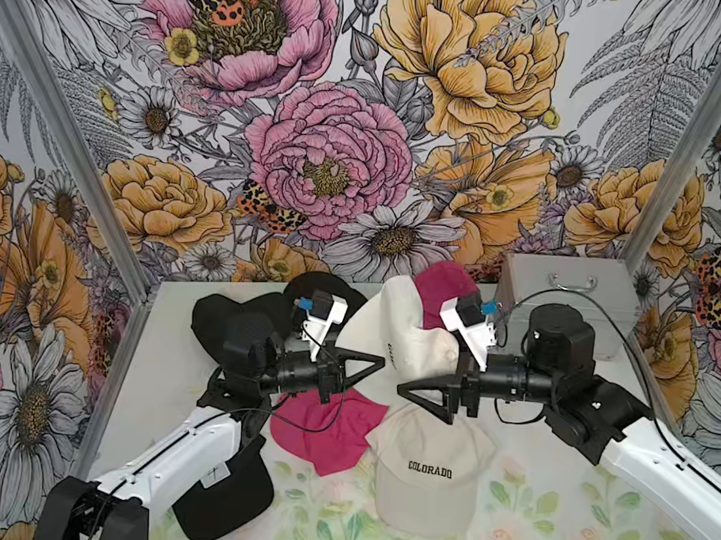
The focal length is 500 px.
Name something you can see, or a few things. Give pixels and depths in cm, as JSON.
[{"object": "black cap with white logo", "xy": [233, 493], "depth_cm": 88.6}, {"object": "black cap", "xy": [210, 316], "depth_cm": 112.3}]
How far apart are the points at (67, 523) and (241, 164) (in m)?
0.78
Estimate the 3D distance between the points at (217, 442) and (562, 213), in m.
0.91
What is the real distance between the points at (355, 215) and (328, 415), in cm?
45.8
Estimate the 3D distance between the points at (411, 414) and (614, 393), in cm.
41.3
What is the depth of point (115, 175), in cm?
104.0
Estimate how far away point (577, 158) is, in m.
1.01
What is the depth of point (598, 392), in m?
0.56
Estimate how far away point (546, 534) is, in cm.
85.5
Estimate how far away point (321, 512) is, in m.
0.88
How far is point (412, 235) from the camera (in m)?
1.16
